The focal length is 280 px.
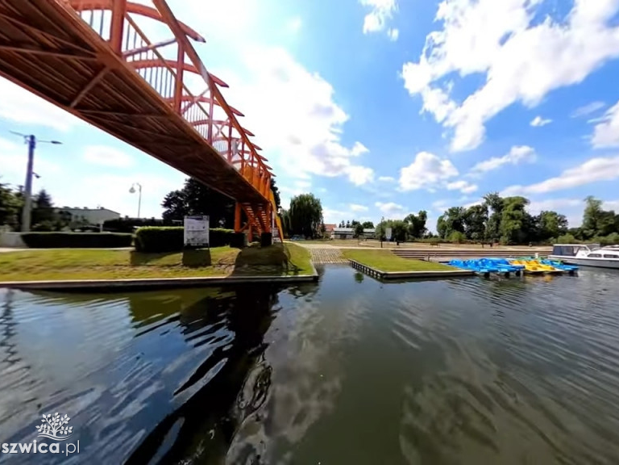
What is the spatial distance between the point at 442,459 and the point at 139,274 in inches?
606

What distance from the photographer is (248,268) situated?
1706cm

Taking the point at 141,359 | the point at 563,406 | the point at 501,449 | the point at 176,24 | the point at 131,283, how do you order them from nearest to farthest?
1. the point at 501,449
2. the point at 563,406
3. the point at 141,359
4. the point at 176,24
5. the point at 131,283

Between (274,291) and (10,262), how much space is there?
13.4 meters

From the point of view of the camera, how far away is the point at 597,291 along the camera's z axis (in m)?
13.9

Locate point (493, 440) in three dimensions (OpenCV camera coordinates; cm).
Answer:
(252, 282, 354)

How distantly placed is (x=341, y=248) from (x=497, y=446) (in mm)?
28862

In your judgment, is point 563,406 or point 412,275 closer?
point 563,406

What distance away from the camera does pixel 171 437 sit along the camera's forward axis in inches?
152

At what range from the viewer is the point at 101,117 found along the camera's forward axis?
8.85 metres

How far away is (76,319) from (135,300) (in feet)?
8.38

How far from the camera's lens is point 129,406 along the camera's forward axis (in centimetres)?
456

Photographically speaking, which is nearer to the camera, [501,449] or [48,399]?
[501,449]

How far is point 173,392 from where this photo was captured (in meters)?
4.97

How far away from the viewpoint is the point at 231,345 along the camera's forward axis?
23.0ft

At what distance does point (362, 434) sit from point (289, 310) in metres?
6.47

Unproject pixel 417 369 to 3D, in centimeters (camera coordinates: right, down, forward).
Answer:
(232, 288, 568)

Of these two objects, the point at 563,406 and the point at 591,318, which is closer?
the point at 563,406

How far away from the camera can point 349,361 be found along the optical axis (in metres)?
6.11

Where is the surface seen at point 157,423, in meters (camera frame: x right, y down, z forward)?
(-2.05, 2.65, 4.16)

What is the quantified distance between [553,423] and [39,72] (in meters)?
11.6

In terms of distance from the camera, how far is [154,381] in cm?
532

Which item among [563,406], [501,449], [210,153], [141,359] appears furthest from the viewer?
[210,153]
